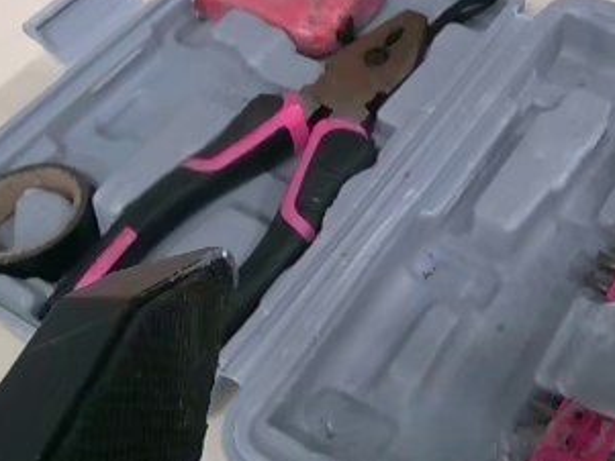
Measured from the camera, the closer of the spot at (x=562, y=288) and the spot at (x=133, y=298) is the spot at (x=133, y=298).
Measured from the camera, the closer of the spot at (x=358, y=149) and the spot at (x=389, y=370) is the spot at (x=389, y=370).
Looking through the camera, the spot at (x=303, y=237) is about 0.245 metres away.
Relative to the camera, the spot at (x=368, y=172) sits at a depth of 0.254 metres.
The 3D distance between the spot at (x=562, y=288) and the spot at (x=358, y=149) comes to 0.079 metres.
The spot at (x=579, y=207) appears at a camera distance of 0.239 metres.
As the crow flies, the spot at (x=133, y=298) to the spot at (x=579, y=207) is 0.188 metres.
